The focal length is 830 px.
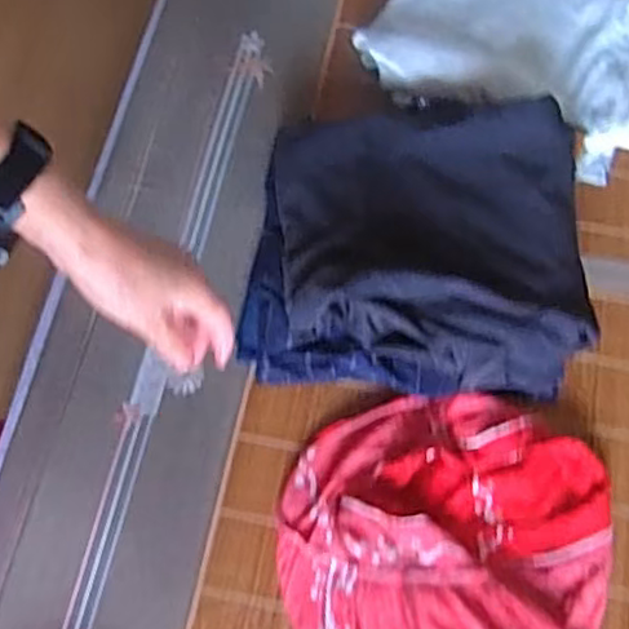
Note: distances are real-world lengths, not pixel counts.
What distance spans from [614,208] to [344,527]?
36.8 cm

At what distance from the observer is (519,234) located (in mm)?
626

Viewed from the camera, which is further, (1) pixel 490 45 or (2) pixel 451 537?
(1) pixel 490 45

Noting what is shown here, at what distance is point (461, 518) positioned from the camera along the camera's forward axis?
0.612 metres

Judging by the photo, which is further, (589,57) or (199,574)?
(589,57)

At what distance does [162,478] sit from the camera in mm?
648

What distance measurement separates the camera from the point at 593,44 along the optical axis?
753mm

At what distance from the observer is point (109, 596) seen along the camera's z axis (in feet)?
2.018

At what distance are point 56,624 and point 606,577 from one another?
1.308 ft

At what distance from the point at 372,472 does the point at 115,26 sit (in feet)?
4.480

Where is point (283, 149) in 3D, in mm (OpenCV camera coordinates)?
(-27, -145, 713)

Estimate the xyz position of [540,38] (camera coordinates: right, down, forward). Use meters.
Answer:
(0.207, -0.254, 0.746)

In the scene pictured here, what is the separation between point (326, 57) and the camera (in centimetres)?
79.2

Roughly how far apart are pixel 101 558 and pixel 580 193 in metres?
0.501

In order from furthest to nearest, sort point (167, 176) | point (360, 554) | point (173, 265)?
point (167, 176), point (360, 554), point (173, 265)

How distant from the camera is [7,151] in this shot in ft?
1.376

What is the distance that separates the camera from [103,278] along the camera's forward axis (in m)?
0.457

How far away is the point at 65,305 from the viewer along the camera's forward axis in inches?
27.14

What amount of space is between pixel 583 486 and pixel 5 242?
44.6 centimetres

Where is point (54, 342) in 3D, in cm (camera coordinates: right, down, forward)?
(-21.3, 2.2, 68.0)

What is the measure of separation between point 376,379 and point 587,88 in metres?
0.336

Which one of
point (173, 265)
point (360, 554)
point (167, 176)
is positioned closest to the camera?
point (173, 265)

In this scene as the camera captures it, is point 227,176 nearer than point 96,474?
No
